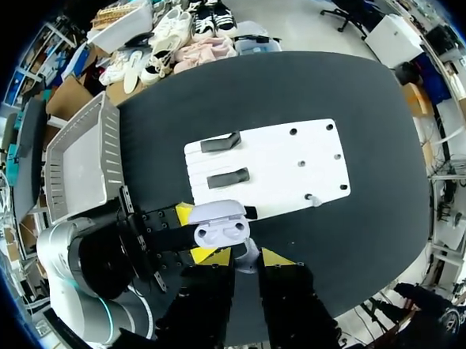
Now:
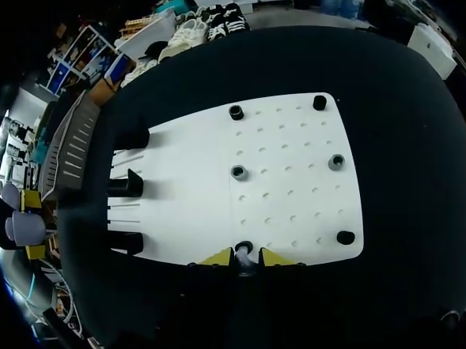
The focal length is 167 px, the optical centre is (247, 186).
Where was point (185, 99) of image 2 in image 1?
[247, 113]
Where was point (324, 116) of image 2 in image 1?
[331, 133]
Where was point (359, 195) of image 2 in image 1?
[347, 170]
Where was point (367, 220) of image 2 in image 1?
[350, 180]
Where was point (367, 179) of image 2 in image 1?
[349, 162]
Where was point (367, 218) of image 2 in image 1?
[350, 179]
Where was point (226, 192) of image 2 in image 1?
[295, 173]
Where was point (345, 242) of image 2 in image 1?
[344, 189]
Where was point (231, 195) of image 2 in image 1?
[298, 174]
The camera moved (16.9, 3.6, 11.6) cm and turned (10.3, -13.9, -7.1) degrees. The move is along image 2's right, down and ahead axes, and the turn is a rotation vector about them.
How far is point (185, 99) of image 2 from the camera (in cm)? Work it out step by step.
Same point in image 1: (247, 113)
Lens distortion: too large to triangulate
Depth by eye ≈ 18.7 cm
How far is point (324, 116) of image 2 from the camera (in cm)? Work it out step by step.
Same point in image 1: (331, 133)
Lens distortion: too large to triangulate
Depth by eye ≈ 13.5 cm
